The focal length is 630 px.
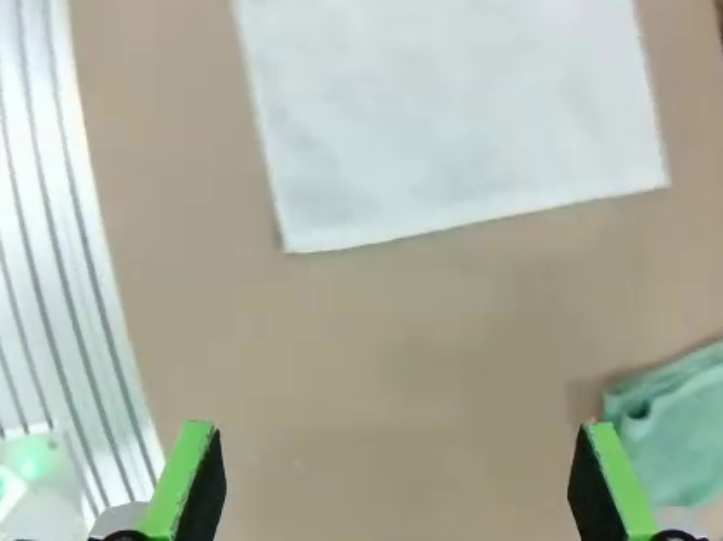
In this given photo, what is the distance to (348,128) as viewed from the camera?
1.536 ft

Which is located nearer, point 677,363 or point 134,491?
point 677,363

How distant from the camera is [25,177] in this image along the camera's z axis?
0.546 metres

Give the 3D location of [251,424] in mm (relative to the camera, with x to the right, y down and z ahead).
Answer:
(-87, 121, 482)

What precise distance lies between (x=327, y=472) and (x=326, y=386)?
0.076 m

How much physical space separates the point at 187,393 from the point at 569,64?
0.416m

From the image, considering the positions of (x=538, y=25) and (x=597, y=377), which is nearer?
(x=538, y=25)

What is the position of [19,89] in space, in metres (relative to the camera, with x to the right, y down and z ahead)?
(-0.335, -0.177, 0.534)

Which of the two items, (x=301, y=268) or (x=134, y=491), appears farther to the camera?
(x=134, y=491)

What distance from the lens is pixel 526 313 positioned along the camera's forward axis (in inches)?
20.41

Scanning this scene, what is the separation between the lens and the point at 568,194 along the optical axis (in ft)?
1.683

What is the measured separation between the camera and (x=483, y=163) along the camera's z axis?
19.44 inches

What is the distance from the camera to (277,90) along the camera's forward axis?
45.4cm

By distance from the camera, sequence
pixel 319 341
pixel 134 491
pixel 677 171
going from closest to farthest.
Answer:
1. pixel 319 341
2. pixel 677 171
3. pixel 134 491

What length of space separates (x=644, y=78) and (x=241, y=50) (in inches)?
14.04

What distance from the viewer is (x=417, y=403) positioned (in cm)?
50.8

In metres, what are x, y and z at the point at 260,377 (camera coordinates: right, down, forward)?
(-0.079, 0.083, 0.478)

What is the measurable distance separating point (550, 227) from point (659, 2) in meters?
0.252

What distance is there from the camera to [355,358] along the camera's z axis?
19.36 inches

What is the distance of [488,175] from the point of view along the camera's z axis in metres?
0.496

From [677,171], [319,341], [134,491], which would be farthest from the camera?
[134,491]

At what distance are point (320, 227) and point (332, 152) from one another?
5.7 cm

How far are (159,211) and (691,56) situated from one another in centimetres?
50.3
